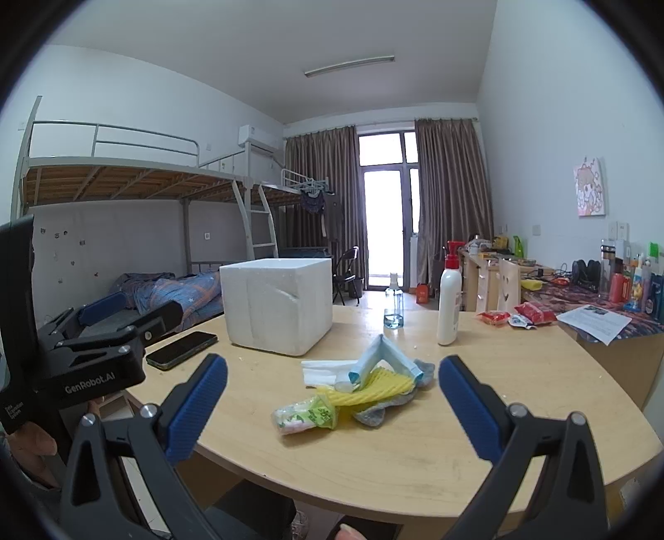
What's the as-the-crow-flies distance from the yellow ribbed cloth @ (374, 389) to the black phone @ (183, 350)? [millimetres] Approximately 374 millimetres.
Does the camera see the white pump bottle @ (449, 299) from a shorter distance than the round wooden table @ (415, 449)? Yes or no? no
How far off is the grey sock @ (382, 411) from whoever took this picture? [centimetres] 26.4 centimetres, roughly.
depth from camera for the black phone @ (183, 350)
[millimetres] Depth: 428 millimetres.
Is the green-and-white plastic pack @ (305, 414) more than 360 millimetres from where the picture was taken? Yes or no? no
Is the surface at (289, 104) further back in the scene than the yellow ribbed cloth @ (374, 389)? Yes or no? yes
